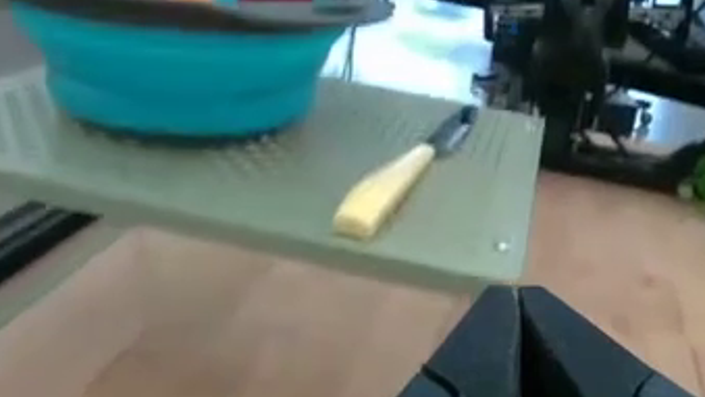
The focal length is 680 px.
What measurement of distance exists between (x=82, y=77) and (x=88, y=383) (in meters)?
0.190

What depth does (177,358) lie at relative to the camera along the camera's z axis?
445 millimetres

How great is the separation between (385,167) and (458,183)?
40mm

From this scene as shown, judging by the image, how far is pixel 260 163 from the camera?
13.62 inches

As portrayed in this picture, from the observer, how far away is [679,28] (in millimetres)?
1066

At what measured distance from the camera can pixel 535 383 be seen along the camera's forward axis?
85 millimetres

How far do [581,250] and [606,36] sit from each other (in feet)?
0.646

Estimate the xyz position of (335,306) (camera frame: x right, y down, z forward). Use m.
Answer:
(-0.010, 0.080, 0.506)

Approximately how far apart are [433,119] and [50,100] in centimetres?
22.1

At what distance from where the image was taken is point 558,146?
77.3 centimetres

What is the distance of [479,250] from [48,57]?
0.220 metres

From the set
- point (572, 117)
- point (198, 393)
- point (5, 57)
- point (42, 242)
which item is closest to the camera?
point (198, 393)

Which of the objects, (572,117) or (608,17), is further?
(572,117)

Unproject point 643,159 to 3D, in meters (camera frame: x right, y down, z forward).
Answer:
(0.348, -0.047, 0.763)

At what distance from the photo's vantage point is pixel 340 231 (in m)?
0.289

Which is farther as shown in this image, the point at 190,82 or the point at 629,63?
the point at 629,63

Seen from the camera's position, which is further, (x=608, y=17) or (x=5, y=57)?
(x=5, y=57)

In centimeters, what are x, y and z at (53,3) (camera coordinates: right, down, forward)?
(-12.3, -8.2, 30.0)

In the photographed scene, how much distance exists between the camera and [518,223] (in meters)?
0.311

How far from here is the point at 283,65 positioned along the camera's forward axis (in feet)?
1.091

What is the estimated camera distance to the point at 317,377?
437 mm

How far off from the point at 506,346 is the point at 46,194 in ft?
0.924

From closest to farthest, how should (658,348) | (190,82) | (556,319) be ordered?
(556,319) < (190,82) < (658,348)
